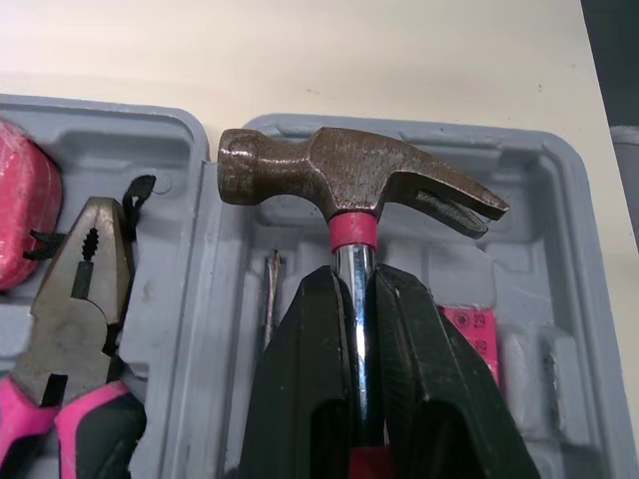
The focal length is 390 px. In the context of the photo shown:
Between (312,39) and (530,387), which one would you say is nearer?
(530,387)

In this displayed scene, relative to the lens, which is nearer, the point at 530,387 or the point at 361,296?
the point at 361,296

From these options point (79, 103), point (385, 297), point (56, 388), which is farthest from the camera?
point (79, 103)

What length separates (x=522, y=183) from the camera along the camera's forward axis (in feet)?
0.463

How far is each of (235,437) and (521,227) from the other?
115 mm

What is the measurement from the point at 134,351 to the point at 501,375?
0.354 feet

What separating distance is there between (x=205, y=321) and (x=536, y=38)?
0.181 m

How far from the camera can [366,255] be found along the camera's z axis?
95mm

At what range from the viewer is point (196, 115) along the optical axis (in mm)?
152

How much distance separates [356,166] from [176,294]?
0.212ft

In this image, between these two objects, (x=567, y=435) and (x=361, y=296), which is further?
(x=567, y=435)

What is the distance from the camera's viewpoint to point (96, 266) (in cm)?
12.1

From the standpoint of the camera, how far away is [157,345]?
0.114 metres

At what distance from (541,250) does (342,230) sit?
7.9cm

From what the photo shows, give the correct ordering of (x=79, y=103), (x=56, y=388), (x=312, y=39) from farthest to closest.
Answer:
(x=312, y=39), (x=79, y=103), (x=56, y=388)

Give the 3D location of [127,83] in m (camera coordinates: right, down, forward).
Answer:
(-0.077, -0.062, 0.154)

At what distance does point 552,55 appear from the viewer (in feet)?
0.561

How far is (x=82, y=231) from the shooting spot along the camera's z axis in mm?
124

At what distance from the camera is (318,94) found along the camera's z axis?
158 millimetres

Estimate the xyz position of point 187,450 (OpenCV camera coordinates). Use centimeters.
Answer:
(-3.5, 5.5, 10.3)

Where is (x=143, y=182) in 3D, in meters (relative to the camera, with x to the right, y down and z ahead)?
(-0.059, -0.019, 0.129)

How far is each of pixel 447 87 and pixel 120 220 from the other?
135mm

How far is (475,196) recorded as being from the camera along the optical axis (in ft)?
0.325
